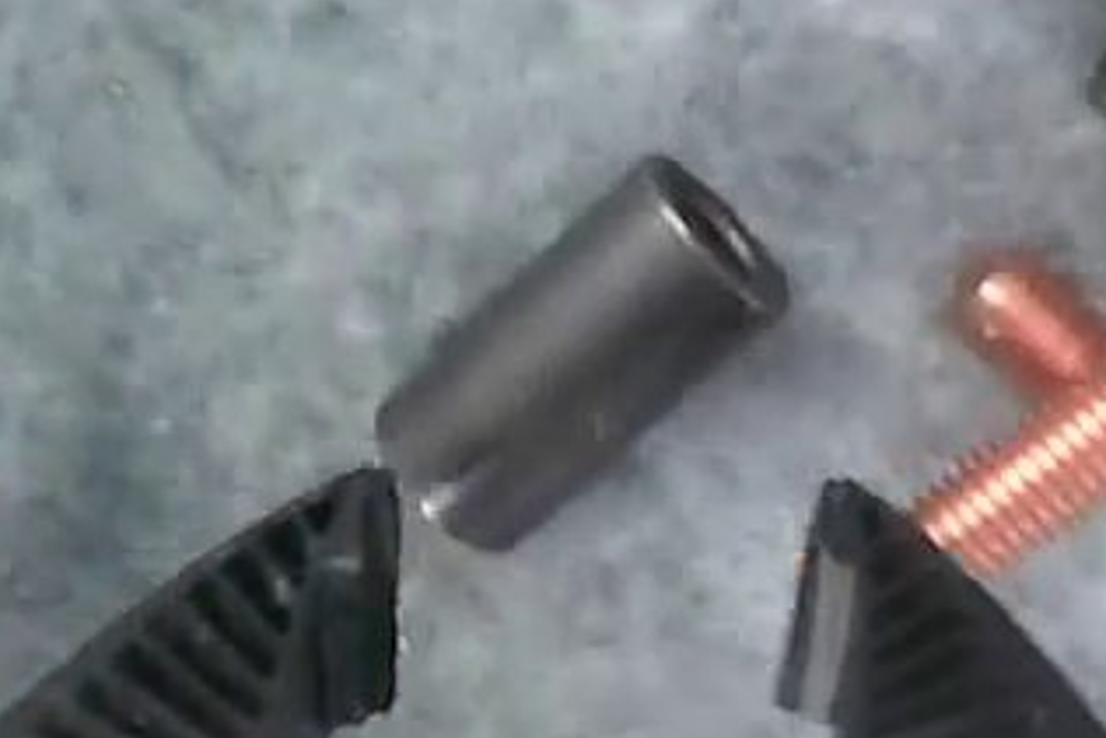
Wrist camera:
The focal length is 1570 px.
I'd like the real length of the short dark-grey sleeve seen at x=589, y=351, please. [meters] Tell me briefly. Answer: The longest side of the short dark-grey sleeve seen at x=589, y=351 is approximately 0.04 m.
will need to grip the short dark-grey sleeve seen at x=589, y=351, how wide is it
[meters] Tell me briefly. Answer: The real width of the short dark-grey sleeve seen at x=589, y=351 is roughly 0.02 m.
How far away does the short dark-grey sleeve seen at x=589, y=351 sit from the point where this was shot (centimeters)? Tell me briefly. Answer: The short dark-grey sleeve seen at x=589, y=351 appears at a camera distance of 13 cm.
